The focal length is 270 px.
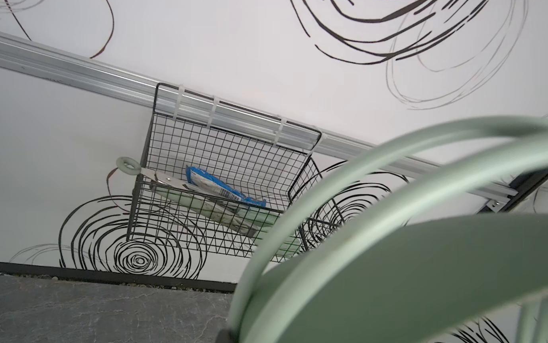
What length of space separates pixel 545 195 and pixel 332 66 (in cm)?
57.1

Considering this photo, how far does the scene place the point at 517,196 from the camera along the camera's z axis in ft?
2.201

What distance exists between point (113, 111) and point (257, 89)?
0.747 feet

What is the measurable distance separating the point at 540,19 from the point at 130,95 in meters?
0.606

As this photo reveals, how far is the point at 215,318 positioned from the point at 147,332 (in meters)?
0.147

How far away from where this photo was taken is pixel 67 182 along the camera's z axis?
44.1cm

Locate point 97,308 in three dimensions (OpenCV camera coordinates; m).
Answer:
(-0.354, 0.256, 0.477)

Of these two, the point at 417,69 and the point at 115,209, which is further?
the point at 115,209

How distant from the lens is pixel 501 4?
1.435ft

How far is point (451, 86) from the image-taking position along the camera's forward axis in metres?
0.499

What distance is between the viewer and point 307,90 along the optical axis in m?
0.442

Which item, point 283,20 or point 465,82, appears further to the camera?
point 465,82

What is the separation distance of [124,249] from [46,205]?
174 millimetres

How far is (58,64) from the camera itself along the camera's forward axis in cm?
31.3

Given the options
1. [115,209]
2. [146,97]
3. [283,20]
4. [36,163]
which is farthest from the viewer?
[115,209]

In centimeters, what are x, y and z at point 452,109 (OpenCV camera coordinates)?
(30.8, -10.1, 52.5)

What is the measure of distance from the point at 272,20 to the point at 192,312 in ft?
1.788

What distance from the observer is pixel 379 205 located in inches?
2.63

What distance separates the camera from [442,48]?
456mm

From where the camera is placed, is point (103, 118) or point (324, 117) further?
point (324, 117)

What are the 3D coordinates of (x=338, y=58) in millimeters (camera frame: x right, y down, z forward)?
(92, -156, 425)

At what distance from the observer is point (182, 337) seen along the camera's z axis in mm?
509

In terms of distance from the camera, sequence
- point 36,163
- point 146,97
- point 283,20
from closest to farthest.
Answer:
1. point 146,97
2. point 283,20
3. point 36,163
